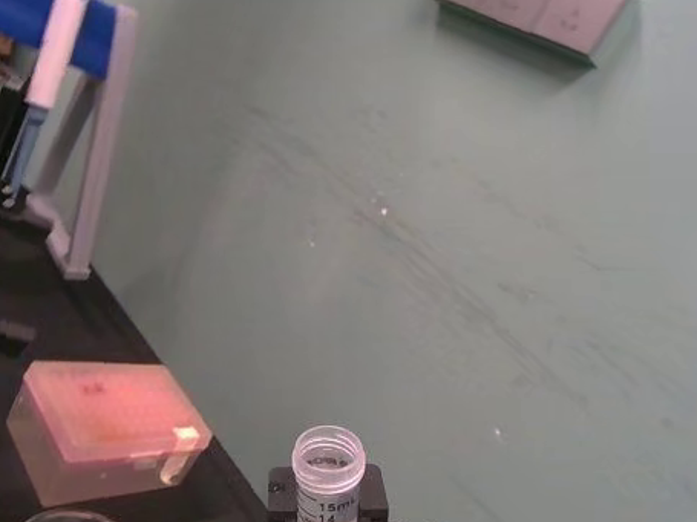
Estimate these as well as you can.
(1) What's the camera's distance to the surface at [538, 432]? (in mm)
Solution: 720 mm
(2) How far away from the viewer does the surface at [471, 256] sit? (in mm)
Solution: 790 mm
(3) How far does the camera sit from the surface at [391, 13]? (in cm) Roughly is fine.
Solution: 90 cm
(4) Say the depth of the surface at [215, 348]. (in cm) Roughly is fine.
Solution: 102 cm
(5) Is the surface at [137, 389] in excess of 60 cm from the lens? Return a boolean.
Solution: false
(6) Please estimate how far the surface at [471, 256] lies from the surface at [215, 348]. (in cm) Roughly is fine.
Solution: 48 cm
